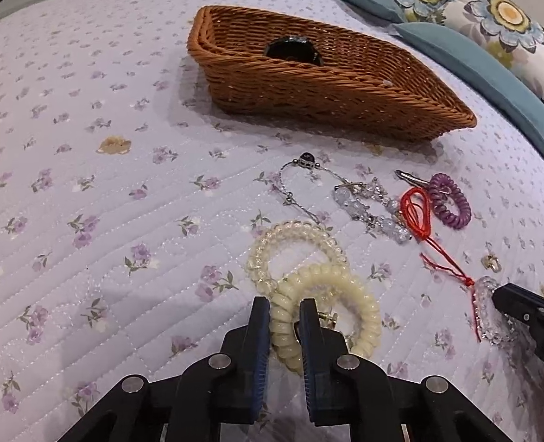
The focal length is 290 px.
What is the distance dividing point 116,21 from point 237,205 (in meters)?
0.41

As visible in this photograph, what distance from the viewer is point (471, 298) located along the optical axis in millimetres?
159

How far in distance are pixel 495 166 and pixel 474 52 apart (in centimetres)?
53.4

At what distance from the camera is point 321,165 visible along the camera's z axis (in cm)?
20.5

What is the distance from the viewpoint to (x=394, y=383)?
6.7 cm

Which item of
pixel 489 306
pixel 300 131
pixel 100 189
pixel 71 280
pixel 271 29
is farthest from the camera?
pixel 271 29

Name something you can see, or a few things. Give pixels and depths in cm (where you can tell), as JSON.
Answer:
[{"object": "clear coil tie", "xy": [293, 235]}, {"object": "cream coil hair tie", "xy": [330, 286]}, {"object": "wicker basket", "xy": [321, 91], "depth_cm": 19.5}]

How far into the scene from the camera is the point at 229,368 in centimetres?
7.2

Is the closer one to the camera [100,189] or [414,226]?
[100,189]

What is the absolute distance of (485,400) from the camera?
0.356 feet

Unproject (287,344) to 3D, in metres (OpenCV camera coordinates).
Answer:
(0.006, 0.052, 0.111)

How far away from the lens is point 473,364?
12.5cm

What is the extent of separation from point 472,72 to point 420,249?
2.317ft

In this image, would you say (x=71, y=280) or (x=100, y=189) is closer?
(x=71, y=280)

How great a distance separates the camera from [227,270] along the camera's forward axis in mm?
131

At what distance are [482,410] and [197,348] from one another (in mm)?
163

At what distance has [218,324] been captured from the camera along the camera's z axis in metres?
0.11

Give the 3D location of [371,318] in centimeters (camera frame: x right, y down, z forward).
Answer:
(4.8, 4.7, 12.7)
